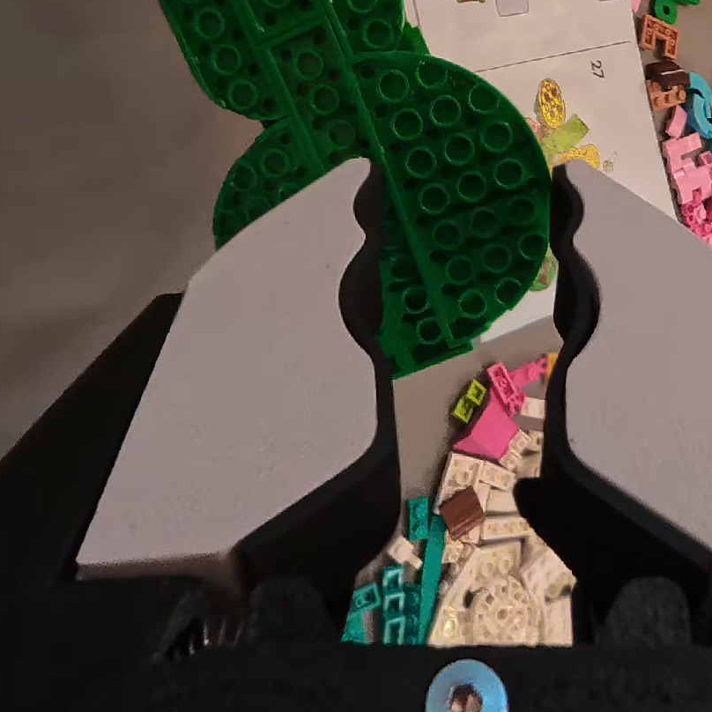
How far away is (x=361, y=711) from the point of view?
0.184ft

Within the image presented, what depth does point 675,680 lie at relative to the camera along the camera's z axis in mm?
54

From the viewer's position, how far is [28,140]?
0.768 feet

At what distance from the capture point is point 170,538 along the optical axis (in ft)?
0.239

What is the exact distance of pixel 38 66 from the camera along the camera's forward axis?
0.231m

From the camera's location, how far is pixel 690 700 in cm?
5.3

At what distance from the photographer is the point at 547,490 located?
0.256ft
